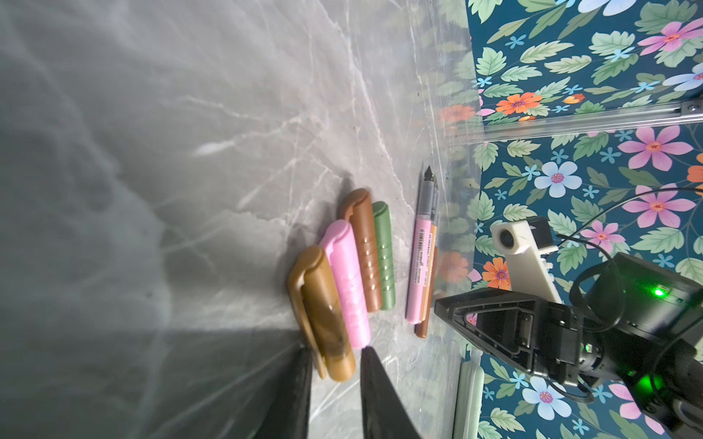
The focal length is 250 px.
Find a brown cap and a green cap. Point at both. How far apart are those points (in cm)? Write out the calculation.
Brown cap: at (311, 279), depth ~ 8.5 cm
Green cap: at (382, 214), depth ~ 12.5 cm
Gap in the image plane ~ 3.9 cm
Depth gap = 12.5 - 8.5 = 4.0 cm
Total distance = sqrt(gap in the image plane**2 + depth gap**2) = sqrt(3.9**2 + 4.0**2) = 5.6 cm
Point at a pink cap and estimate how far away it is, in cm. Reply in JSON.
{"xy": [338, 243], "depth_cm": 9.6}
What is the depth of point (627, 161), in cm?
55.8
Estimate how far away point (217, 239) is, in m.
0.07
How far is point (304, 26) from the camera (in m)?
0.09
